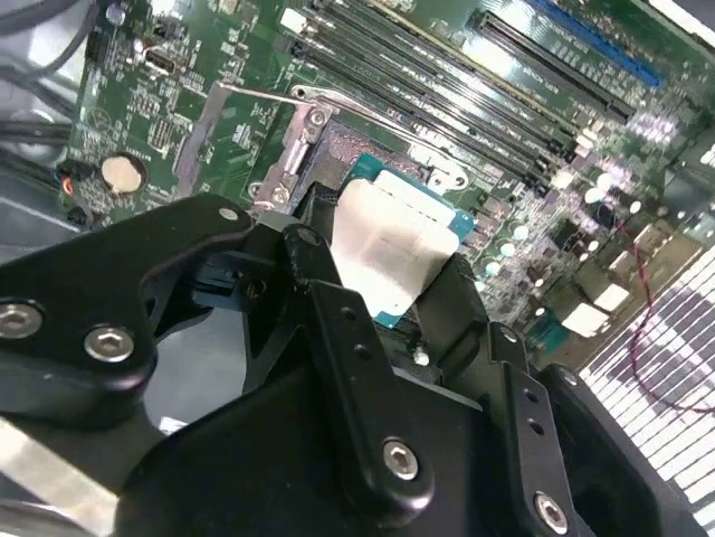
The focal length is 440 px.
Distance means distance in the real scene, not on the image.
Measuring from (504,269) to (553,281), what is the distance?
34 millimetres

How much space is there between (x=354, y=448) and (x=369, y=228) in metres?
0.092

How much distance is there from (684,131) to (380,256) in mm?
193

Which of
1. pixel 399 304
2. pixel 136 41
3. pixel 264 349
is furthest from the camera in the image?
pixel 136 41

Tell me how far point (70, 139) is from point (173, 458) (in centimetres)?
23.0

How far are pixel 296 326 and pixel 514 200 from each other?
19.2cm

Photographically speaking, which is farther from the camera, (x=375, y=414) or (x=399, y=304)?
(x=399, y=304)

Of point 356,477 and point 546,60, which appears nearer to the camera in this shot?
point 356,477

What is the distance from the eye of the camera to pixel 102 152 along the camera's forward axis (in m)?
0.232

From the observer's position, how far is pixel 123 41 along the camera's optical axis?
0.205 meters

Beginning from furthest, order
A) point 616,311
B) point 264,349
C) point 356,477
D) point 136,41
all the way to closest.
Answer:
1. point 616,311
2. point 136,41
3. point 264,349
4. point 356,477

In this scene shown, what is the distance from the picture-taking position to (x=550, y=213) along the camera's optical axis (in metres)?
0.250

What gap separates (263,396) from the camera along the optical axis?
0.240 ft

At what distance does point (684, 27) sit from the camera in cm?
14.2

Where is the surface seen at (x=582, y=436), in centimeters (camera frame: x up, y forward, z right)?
(-4.0, 10.1, 5.2)

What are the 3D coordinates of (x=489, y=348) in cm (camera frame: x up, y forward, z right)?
(-2.2, 11.5, 3.5)

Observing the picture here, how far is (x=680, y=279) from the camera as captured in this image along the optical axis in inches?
8.96

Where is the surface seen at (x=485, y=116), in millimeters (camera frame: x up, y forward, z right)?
(75, 223, 66)

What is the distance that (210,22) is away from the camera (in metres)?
0.202

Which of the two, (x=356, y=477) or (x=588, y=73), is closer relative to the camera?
(x=356, y=477)

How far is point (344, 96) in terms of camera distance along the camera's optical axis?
8.54 inches

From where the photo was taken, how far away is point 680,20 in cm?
14.1

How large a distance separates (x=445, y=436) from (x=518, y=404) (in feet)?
0.063
